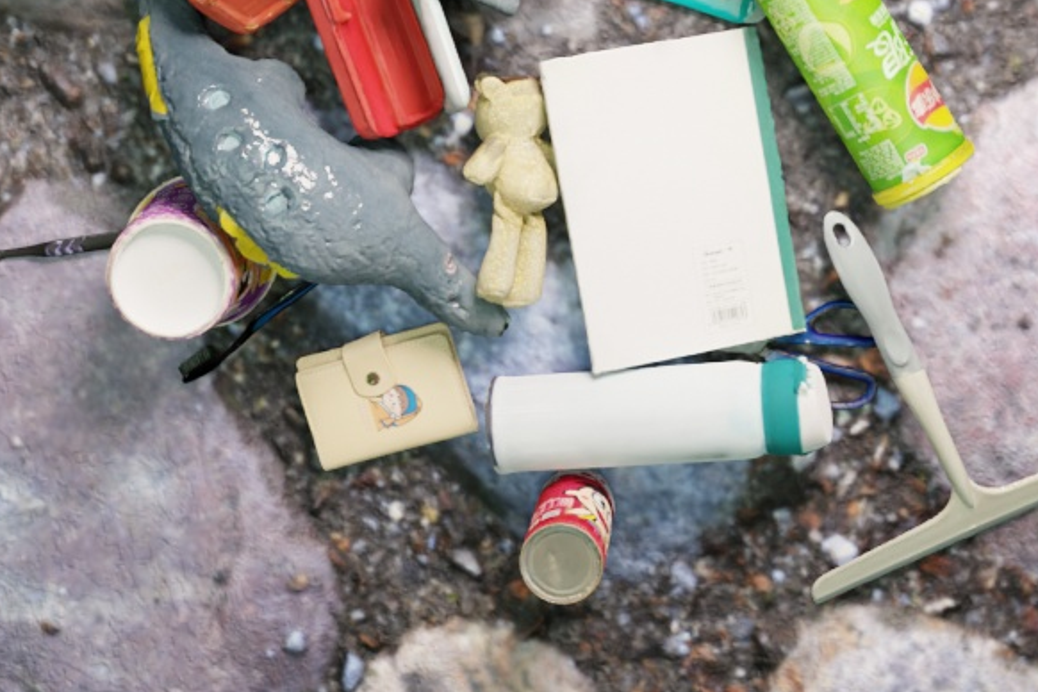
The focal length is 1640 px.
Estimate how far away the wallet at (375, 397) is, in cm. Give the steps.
Edges: (304, 415), (462, 371)
Actual size across the view ≈ 11.5 cm
Apparent size = sqrt((462 - 304)^2 + (415 - 371)^2) = 164 px
Distance = focal length * actual size / apparent size = 1640 * 11.5 / 164 = 115.0 cm
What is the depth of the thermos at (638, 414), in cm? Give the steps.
Edges: (487, 427), (830, 403)
Actual size across the view ≈ 23.0 cm
Apparent size = sqrt((830 - 487)^2 + (427 - 403)^2) = 344 px
Distance = focal length * actual size / apparent size = 1640 * 23.0 / 344 = 109.7 cm
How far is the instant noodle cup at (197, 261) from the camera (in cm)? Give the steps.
Edges: (141, 200), (249, 313)
Actual size across the view ≈ 10.6 cm
Apparent size = sqrt((249 - 141)^2 + (313 - 200)^2) = 156 px
Distance = focal length * actual size / apparent size = 1640 * 10.6 / 156 = 111.4 cm
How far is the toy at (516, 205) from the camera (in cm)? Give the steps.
Edges: (497, 76), (524, 306)
Actual size across the view ≈ 15.4 cm
Apparent size = sqrt((524 - 497)^2 + (306 - 76)^2) = 232 px
Distance = focal length * actual size / apparent size = 1640 * 15.4 / 232 = 108.9 cm
